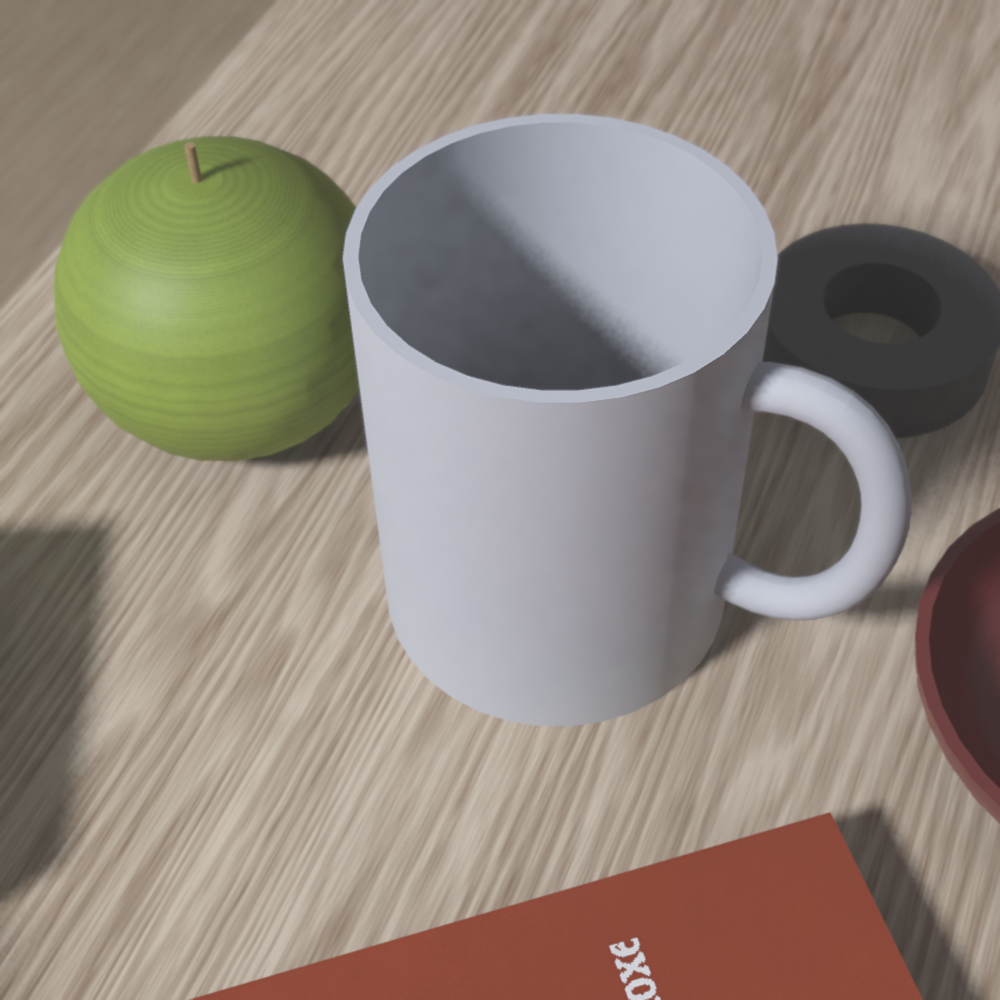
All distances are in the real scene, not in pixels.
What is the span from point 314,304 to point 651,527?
10.8 centimetres

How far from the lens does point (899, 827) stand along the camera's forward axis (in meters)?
0.341

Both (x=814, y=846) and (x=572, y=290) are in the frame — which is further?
(x=572, y=290)

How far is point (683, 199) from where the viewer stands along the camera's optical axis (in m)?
0.329

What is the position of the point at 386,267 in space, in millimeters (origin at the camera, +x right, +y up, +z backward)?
(-24, 49, -327)

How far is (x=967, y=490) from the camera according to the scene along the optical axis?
0.402 m

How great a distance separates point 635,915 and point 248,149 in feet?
0.669

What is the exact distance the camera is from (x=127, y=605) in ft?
1.259

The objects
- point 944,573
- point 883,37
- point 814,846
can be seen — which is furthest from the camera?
point 883,37

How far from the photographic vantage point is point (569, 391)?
0.907 feet

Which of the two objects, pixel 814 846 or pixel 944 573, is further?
pixel 944 573

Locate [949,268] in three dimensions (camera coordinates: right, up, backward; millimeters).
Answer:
(125, 64, -429)

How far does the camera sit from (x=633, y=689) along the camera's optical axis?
1.159 feet

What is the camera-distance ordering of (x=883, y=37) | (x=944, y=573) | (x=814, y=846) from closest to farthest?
1. (x=814, y=846)
2. (x=944, y=573)
3. (x=883, y=37)

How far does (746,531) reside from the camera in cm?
39.5

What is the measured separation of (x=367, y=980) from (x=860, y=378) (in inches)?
7.89

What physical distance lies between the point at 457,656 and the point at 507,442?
0.262 ft

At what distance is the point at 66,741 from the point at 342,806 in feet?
0.223

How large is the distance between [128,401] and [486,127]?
0.369ft

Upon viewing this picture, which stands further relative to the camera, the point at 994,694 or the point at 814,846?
the point at 994,694

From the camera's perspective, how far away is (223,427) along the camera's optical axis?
14.70 inches

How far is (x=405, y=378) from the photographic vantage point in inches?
11.29

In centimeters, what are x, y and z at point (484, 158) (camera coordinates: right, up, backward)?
(-0.3, 7.3, -33.0)
